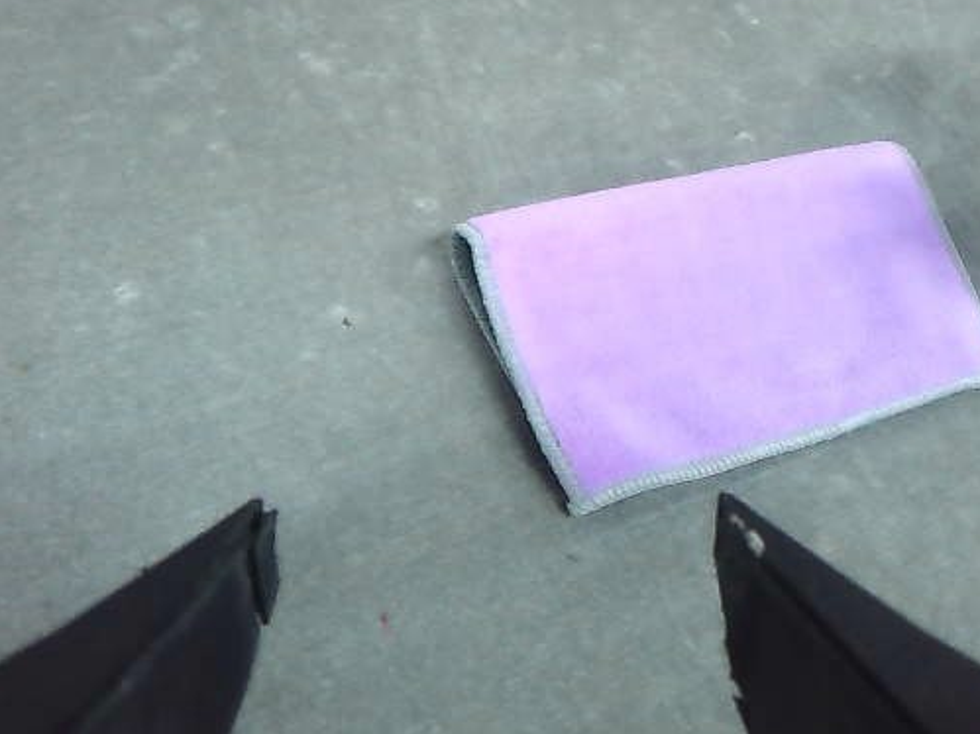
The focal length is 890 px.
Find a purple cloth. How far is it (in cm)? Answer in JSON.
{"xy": [688, 328], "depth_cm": 37.2}
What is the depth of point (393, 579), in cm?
29.9
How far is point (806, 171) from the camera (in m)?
0.43
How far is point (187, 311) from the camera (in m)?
0.34
